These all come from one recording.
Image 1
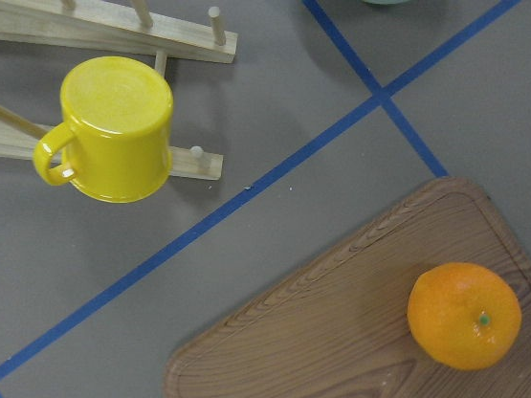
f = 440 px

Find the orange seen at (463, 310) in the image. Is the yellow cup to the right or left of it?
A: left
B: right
A
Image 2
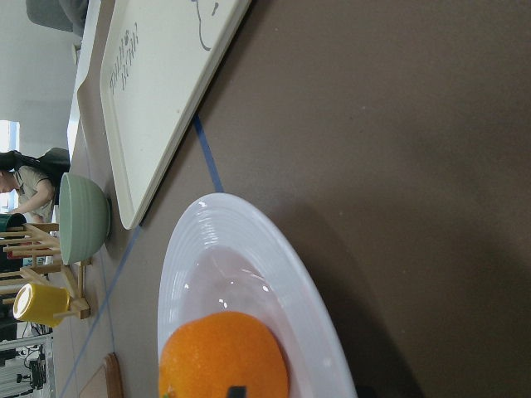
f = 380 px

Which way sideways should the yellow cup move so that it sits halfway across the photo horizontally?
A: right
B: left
A
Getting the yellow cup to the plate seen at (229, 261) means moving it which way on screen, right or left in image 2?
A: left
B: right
B
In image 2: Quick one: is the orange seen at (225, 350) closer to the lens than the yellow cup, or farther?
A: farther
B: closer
B
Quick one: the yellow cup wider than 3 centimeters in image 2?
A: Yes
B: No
A
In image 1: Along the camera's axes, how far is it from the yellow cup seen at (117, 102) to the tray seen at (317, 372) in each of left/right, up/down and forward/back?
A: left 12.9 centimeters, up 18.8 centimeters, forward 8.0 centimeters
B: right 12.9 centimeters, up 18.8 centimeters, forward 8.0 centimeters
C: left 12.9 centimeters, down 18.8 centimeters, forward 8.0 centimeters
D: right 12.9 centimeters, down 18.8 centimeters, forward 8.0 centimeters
D
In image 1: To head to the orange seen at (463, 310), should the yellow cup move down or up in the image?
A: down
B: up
A
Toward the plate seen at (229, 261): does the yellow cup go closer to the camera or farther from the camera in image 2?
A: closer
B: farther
A
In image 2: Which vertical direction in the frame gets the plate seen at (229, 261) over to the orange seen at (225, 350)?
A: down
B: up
A
